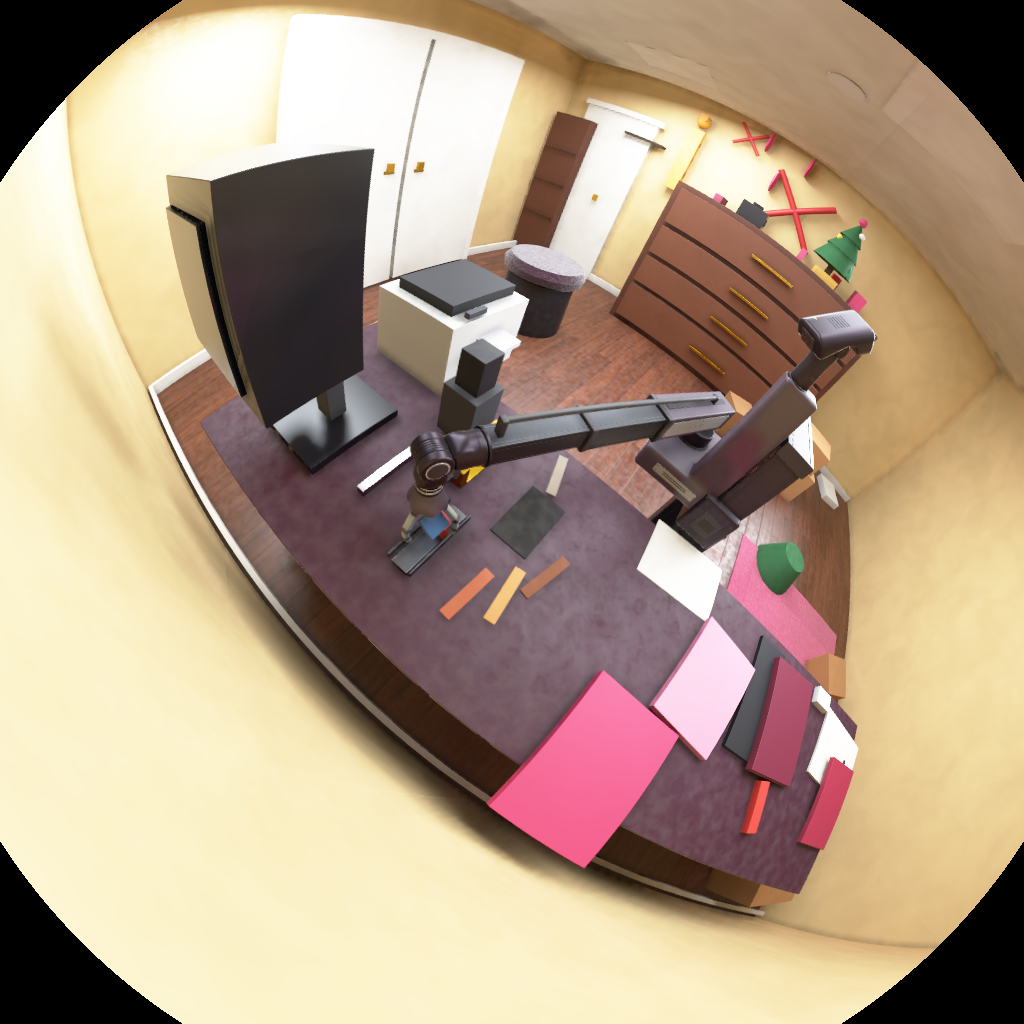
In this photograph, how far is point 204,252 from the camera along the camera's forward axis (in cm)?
29.9

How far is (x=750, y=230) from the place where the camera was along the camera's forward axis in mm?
1992

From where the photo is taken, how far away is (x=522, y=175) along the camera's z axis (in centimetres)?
298.0

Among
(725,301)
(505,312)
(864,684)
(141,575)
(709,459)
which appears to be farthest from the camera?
(725,301)

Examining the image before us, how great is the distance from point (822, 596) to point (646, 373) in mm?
2590

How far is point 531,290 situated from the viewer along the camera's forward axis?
243.5 centimetres

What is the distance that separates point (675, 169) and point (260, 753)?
15.308 feet

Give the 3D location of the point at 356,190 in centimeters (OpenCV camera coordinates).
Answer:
(-24.4, -50.5, 38.2)

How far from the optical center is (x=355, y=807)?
36.4 cm

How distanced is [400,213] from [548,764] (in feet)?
11.690

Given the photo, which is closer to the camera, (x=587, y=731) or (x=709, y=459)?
(x=587, y=731)

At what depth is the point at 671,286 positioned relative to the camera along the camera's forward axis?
2.825 metres

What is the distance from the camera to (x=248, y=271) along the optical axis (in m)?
0.351

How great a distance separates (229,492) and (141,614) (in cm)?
166.9

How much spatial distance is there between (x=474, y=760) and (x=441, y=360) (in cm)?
151.9

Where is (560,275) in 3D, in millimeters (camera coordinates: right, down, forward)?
(355, -1733, 2290)

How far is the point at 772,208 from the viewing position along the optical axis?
2.050 metres

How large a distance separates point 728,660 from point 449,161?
3815mm

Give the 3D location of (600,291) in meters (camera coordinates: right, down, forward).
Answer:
(1.056, -2.630, 3.749)

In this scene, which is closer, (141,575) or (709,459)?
(141,575)

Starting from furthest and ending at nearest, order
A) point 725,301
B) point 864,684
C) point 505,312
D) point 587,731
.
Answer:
point 725,301 > point 864,684 > point 505,312 > point 587,731

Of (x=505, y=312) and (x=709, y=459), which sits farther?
(x=505, y=312)

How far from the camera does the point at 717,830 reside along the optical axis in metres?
0.658
